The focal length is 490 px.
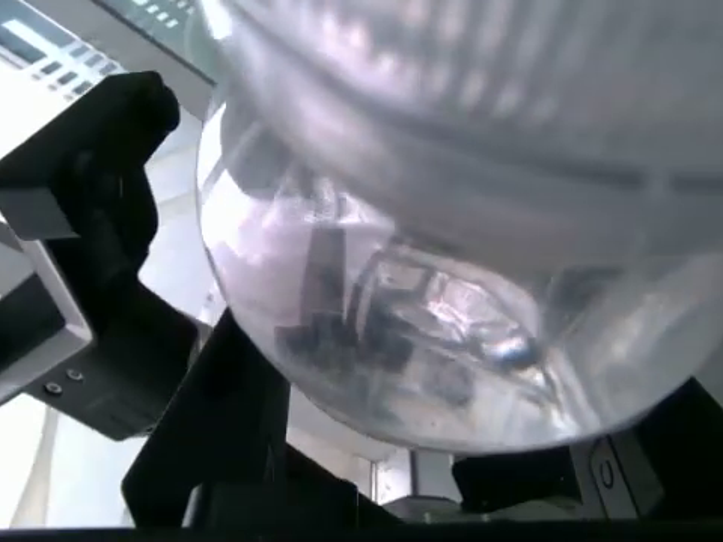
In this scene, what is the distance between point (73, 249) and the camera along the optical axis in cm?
20.0

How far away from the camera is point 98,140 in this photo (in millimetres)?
169

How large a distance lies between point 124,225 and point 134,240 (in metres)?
0.01

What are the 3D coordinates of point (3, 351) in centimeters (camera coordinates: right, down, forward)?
(-18.2, 4.1, 25.0)

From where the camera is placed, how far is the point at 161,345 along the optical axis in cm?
26.0

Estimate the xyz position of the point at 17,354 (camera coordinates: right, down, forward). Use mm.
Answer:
(-172, 42, 245)

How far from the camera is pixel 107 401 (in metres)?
0.27

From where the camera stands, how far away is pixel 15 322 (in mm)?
248

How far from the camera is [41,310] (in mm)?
239

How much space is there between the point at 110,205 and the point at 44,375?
117 millimetres

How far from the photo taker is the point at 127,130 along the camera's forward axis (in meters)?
0.18

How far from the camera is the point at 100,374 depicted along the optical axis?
0.25m

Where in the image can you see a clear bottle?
(475, 226)
